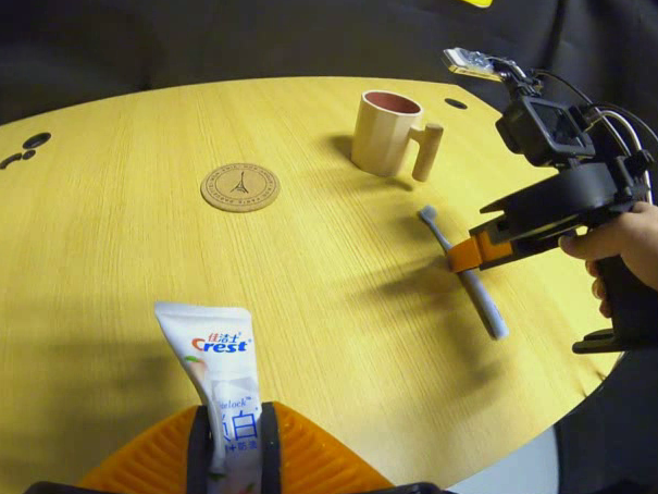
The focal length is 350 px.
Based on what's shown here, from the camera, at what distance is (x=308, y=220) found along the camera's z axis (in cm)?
35.1

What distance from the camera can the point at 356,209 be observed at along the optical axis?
0.377 meters

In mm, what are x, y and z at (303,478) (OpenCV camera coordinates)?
(-2, 75, 80)

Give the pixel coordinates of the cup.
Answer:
(386, 132)

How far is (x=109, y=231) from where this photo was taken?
0.293m

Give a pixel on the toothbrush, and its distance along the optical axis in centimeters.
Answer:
(469,276), 32.8 centimeters

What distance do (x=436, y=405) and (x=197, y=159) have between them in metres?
0.396

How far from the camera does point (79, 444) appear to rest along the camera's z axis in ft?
0.514

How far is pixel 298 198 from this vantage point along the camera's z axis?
0.372m

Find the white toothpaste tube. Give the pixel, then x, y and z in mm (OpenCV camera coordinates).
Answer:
(218, 363), at (-40, 51, 121)

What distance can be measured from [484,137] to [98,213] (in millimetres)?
645

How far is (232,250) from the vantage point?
30.6 cm

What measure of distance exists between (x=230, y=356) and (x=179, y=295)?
6.35 inches

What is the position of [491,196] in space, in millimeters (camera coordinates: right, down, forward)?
(232, -79, 451)

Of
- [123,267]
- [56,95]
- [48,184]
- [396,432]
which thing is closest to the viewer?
[396,432]

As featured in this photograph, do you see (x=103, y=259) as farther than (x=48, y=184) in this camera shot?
No

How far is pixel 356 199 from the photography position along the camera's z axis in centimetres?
38.8

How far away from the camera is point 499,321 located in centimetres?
29.7

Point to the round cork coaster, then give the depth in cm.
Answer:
[239,186], 37.1 cm

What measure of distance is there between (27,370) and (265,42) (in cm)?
65.4

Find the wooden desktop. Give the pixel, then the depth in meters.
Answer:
(65,270), 0.251 meters
